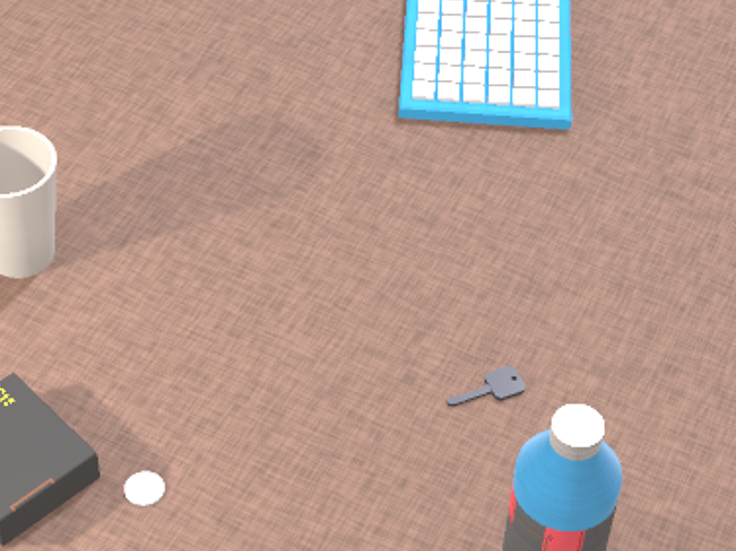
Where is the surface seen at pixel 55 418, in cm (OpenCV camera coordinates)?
(-19.6, 9.0, 120.2)

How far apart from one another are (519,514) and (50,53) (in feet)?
1.89

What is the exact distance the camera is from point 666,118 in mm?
1434

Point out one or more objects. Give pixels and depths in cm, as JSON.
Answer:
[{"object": "box", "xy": [8, 457], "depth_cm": 118.1}, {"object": "key", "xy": [495, 387], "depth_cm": 125.9}, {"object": "bottle", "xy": [560, 512], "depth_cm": 107.4}]

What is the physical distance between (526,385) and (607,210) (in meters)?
0.17

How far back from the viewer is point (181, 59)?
1457mm

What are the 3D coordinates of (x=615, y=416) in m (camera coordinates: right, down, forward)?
(0.164, 0.094, 1.251)

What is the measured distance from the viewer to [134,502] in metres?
1.19

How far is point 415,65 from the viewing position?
143.8 cm

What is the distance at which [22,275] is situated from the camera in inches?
51.55

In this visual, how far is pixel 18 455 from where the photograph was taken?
1183 millimetres

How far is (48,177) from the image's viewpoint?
1.25 m

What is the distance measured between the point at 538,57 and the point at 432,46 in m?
0.08

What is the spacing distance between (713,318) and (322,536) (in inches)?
12.76

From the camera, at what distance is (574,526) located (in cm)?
108.2
